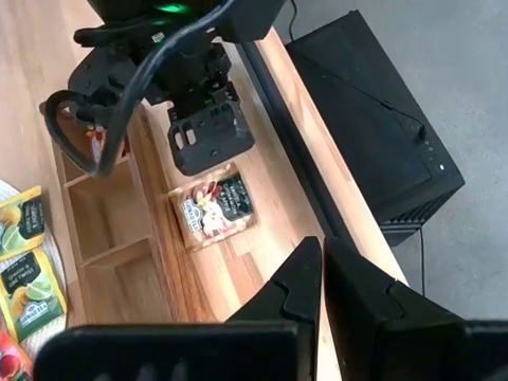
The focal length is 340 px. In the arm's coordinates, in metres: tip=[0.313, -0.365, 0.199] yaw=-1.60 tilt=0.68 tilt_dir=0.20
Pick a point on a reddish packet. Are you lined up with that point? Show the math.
Reddish packet: pixel (3, 364)
Where the gripper would land if it went straight down: (346, 281)
Offset right in the picture ≈ -0.333 m
Offset up in the picture ≈ -0.080 m
Picture right, in the arm's axes = (cos(yaw), sin(yaw)) = (cos(-1.60), sin(-1.60)) = (-0.029, -1.000)
Picture up, in the arm's axes = (-sin(yaw), cos(yaw)) = (1.000, -0.029)
Move = offset right × picture right + offset up × picture up = -0.333 × (-0.029, -1.000) + (-0.080) × (1.000, -0.029) = (-0.070, 0.335) m
New position = tip + move = (0.313, -0.365) + (-0.070, 0.335) = (0.243, -0.030) m
Length of the move = √((-0.070)² + 0.335²) = 0.342 m
Lined up (within 0.02 m)? 0.342 ≥ 0.02, so no
